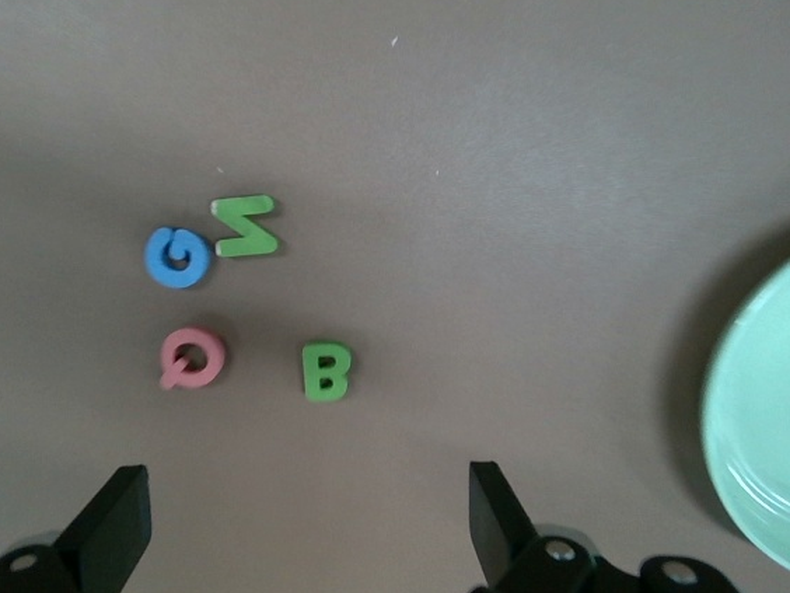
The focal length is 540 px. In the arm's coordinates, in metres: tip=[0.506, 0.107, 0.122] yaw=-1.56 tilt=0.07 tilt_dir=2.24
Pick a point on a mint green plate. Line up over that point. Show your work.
Mint green plate: at (748, 384)
Where the gripper would land: (334, 352)
Error right in the picture ≈ 0.217 m
Error up in the picture ≈ -0.018 m
Picture right, in the arm's axes = (cos(yaw), sin(yaw)) = (cos(-1.56), sin(-1.56)) = (0.011, -1.000)
Picture up, in the arm's axes = (-sin(yaw), cos(yaw)) = (1.000, 0.011)
Move = error right · picture right + error up · picture up = 0.217 · (0.011, -1.000) + (-0.018) · (1.000, 0.011) = (-0.016, -0.217) m
New position = tip + move = (0.506, 0.107) + (-0.016, -0.217) = (0.490, -0.110) m
Length of the move = √((-0.016)² + (-0.217)²) = 0.218 m
Lined up before the move (within 0.02 m)? 0.218 ≥ 0.02, so no
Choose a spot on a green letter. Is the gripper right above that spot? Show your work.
Green letter: at (328, 358)
Where the gripper would land: (334, 352)
Error right in the picture ≈ -0.003 m
Error up in the picture ≈ -0.005 m
Picture right, in the arm's axes = (cos(yaw), sin(yaw)) = (cos(-1.56), sin(-1.56)) = (0.011, -1.000)
Picture up, in the arm's axes = (-sin(yaw), cos(yaw)) = (1.000, 0.011)
Move = error right · picture right + error up · picture up = -0.003 · (0.011, -1.000) + (-0.005) · (1.000, 0.011) = (-0.005, 0.003) m
New position = tip + move = (0.506, 0.107) + (-0.005, 0.003) = (0.501, 0.110) m
Length of the move = √((-0.005)² + 0.003²) = 0.006 m
Lined up (within 0.02 m)? 0.006 < 0.02, so yes
